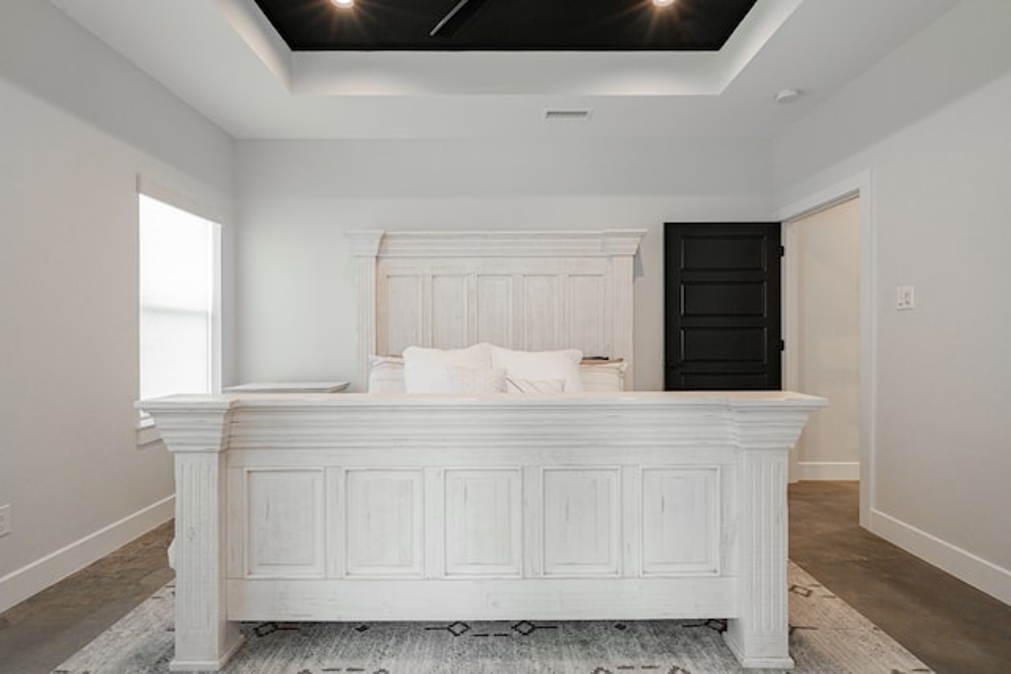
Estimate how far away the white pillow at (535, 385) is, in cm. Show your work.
Endpoints: (505, 384), (564, 387)
Physical size ≈ 34.1 cm
Apparent size = sqrt((564 - 505)^2 + (387 - 384)^2) = 59 px
Focal length ≈ 560 px
Distance = focal length * physical size / apparent size = 560 * 34.1 / 59 = 323.7 cm
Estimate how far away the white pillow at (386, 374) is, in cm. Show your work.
Endpoints: (386, 356), (386, 393)
Physical size ≈ 23.8 cm
Apparent size = 393 - 356 = 37 px
Distance = focal length * physical size / apparent size = 560 * 23.8 / 37 = 360.2 cm
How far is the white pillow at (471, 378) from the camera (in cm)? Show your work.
Endpoints: (444, 380), (505, 380)
Physical size ≈ 33.3 cm
Apparent size = 505 - 444 = 61 px
Distance = focal length * physical size / apparent size = 560 * 33.3 / 61 = 305.7 cm
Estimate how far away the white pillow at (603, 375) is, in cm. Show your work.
Endpoints: (580, 375), (625, 375)
Physical size ≈ 29.1 cm
Apparent size = 625 - 580 = 45 px
Distance = focal length * physical size / apparent size = 560 * 29.1 / 45 = 362.1 cm
